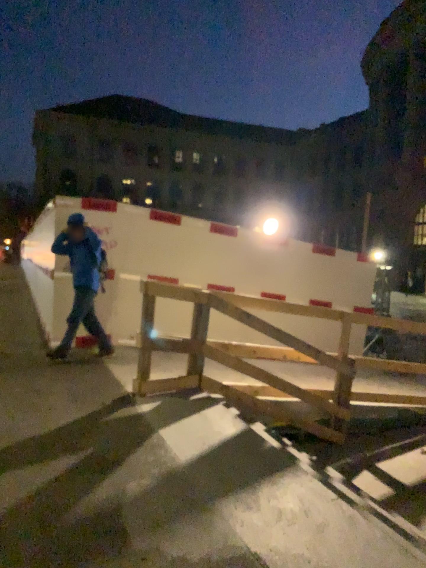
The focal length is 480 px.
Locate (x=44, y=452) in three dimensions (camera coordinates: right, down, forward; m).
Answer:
(-1.12, 1.16, 3.18)

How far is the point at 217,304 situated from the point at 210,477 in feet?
6.73

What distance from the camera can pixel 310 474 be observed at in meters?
3.01

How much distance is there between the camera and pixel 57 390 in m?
4.54

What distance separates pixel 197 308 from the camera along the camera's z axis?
4699 mm

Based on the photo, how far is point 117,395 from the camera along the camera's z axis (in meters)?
4.42

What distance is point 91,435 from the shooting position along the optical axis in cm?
348

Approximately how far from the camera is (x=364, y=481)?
173 inches

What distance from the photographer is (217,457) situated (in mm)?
3143

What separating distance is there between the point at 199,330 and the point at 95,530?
101 inches

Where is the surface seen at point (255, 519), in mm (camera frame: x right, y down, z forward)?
(219, 1226, 2424)

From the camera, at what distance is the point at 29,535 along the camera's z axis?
89.3 inches

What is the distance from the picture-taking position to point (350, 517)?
2.47 meters

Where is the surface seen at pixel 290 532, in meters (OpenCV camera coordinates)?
(0.38, 1.24, 2.31)

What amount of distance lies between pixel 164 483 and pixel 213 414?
3.92 feet
